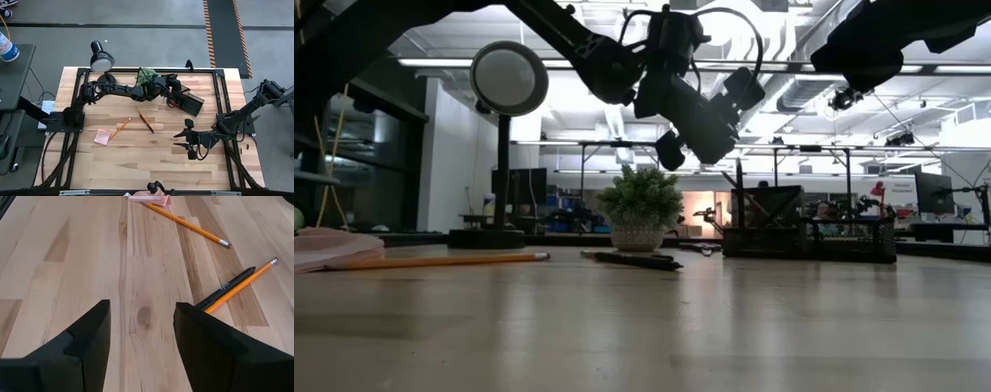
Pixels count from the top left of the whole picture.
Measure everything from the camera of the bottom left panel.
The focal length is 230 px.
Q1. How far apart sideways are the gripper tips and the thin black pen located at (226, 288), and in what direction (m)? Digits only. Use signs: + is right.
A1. 0.127

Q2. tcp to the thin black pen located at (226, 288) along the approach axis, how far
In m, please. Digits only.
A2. 0.184

